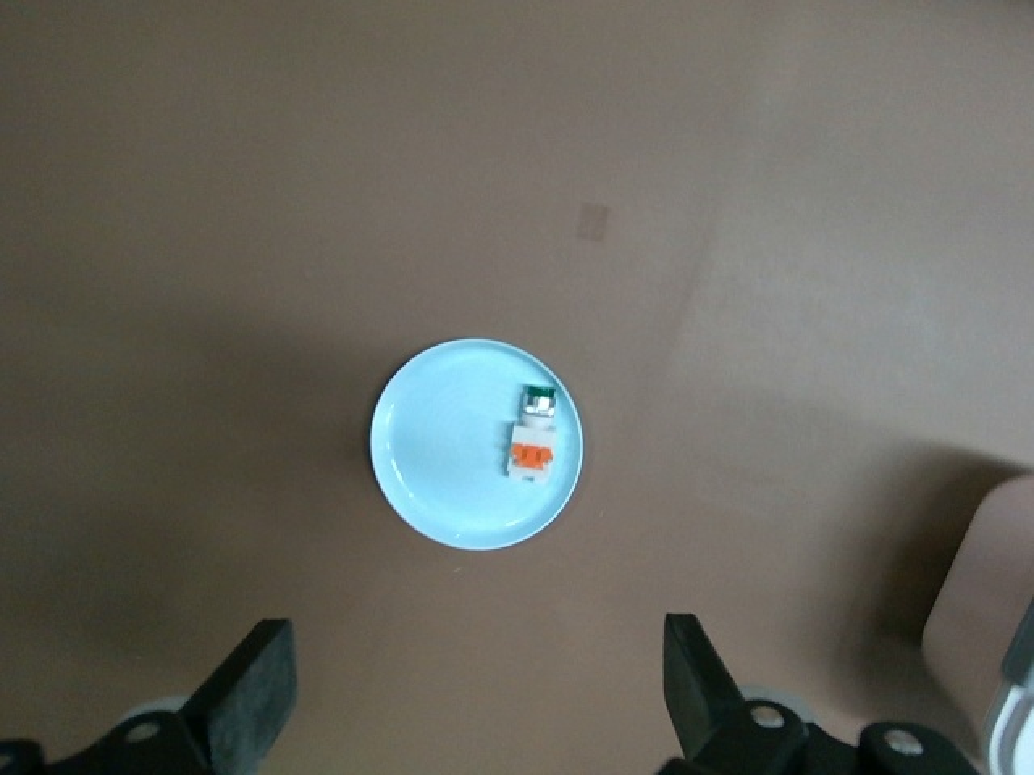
Planning a pinch grasp on the blue plate: how wide is it, in centimetres?
18.6
What's the camera depth reading for the blue plate, in centimetres?
55.3
